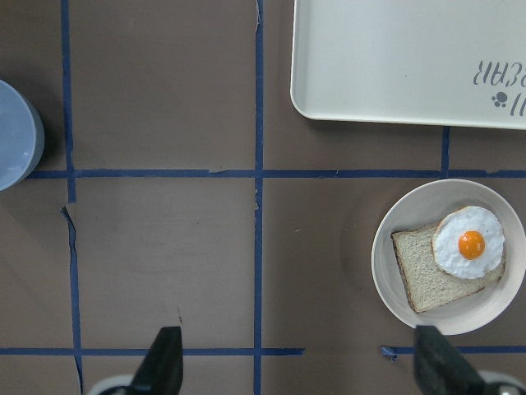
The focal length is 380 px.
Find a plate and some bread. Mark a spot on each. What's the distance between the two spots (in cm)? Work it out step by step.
Plate: pixel (428, 203), depth ≈ 48.7 cm
Bread: pixel (430, 287), depth ≈ 48.7 cm
Gap in the image plane ≈ 10.7 cm
Depth gap = 48.7 - 48.7 = 0.0 cm
Distance = √(gap in the image plane² + depth gap²) = √(10.7² + 0.0²) = 10.7 cm
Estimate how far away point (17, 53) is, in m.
0.471
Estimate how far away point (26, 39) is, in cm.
46.9
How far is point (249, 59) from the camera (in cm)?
47.7
